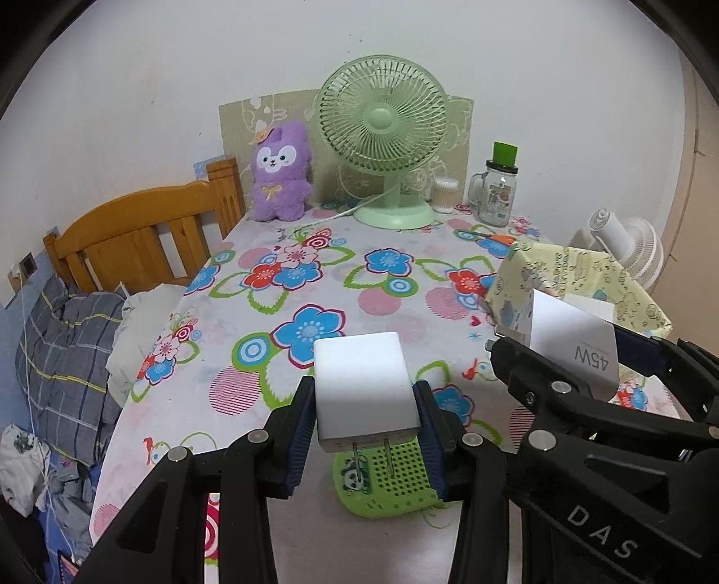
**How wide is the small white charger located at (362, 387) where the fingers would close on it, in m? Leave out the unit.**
0.037

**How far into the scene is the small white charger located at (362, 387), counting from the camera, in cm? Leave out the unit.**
10.5

